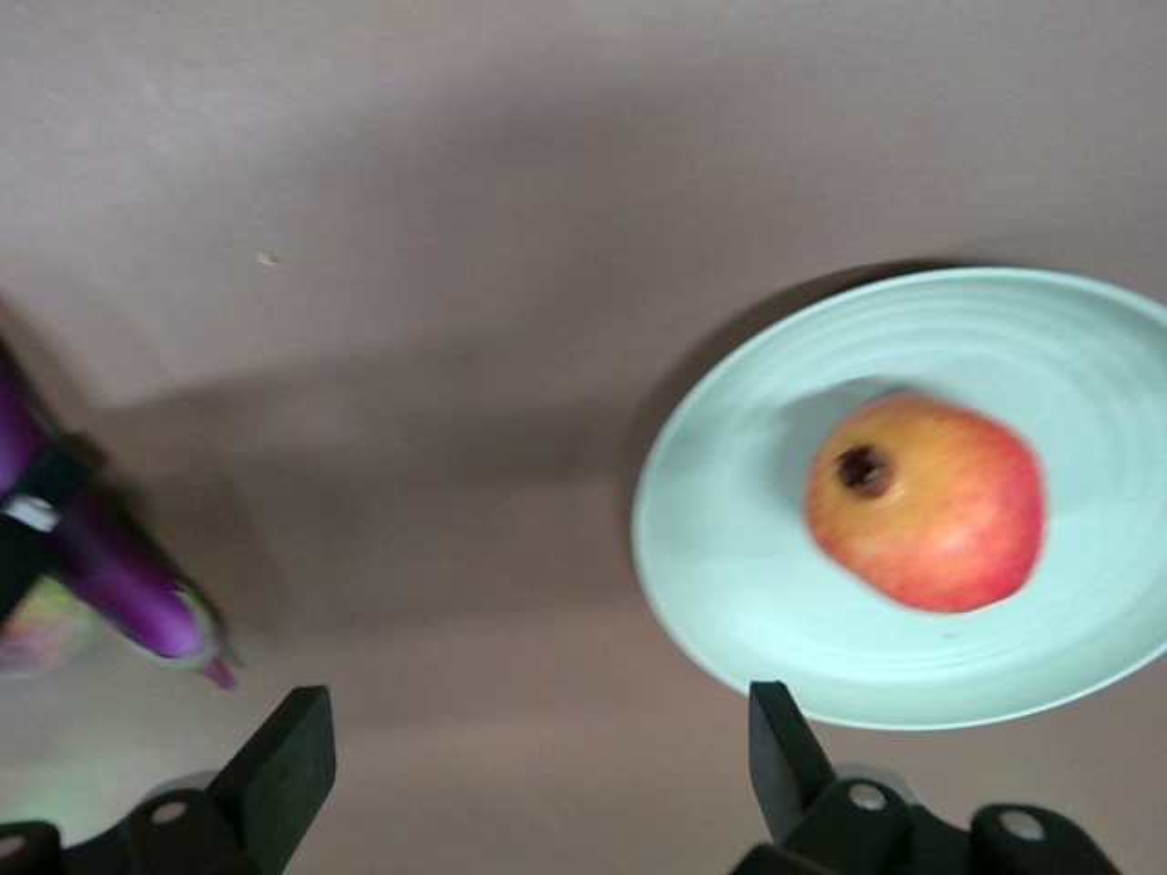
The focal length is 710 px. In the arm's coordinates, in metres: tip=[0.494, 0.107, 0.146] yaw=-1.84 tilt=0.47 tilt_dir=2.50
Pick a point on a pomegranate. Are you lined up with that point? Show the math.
Pomegranate: at (927, 502)
Where the gripper would land: (625, 389)
Offset right in the picture ≈ 0.104 m
Offset up in the picture ≈ 0.004 m
Picture right, in the arm's axes = (cos(yaw), sin(yaw)) = (cos(-1.84), sin(-1.84)) = (-0.266, -0.964)
Picture up, in the arm's axes = (-sin(yaw), cos(yaw)) = (0.964, -0.266)
Move = offset right × picture right + offset up × picture up = 0.104 × (-0.266, -0.964) + 0.004 × (0.964, -0.266) = (-0.024, -0.101) m
New position = tip + move = (0.494, 0.107) + (-0.024, -0.101) = (0.470, 0.006) m
Length of the move = √((-0.024)² + (-0.101)²) = 0.104 m
Lined up (within 0.02 m)? 0.104 ≥ 0.02, so no
